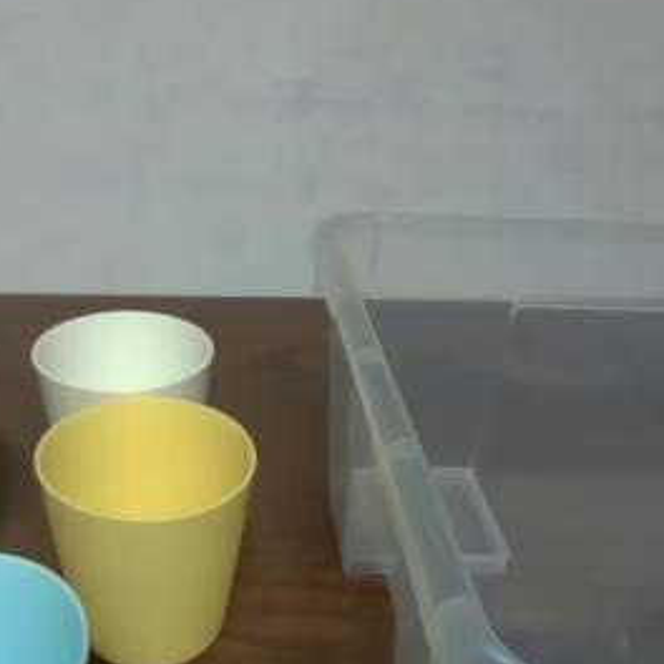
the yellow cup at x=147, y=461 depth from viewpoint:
13.0 inches
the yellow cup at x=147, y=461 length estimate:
4.0 inches
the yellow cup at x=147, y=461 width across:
2.6 inches
